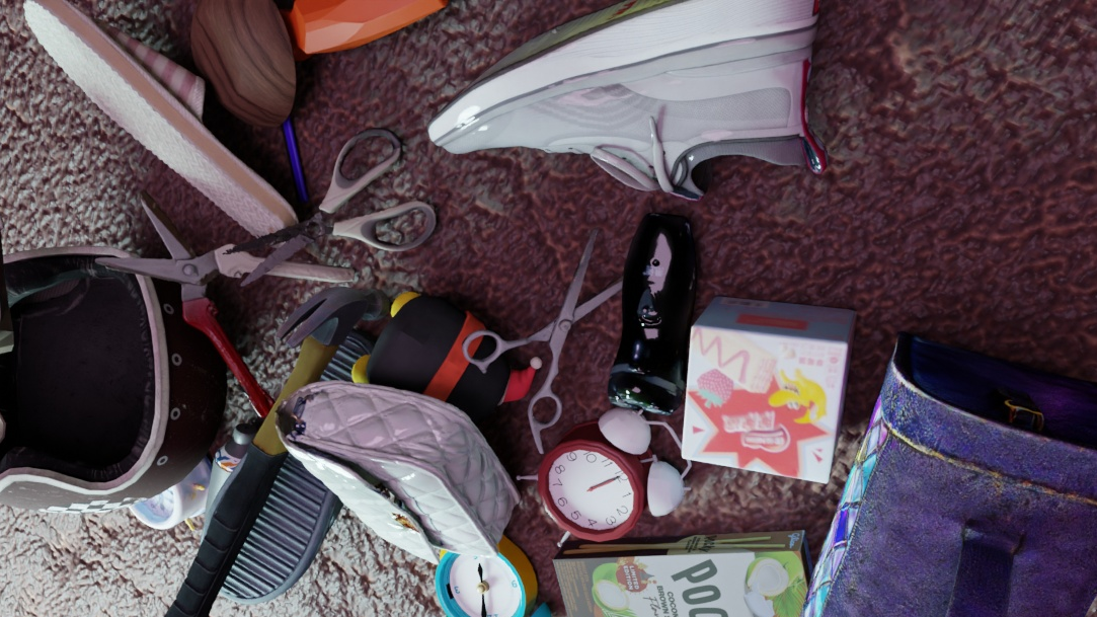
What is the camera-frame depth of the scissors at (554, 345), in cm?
66.5
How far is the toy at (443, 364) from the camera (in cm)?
70.3
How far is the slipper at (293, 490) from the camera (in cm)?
80.9
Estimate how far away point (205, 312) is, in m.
0.725
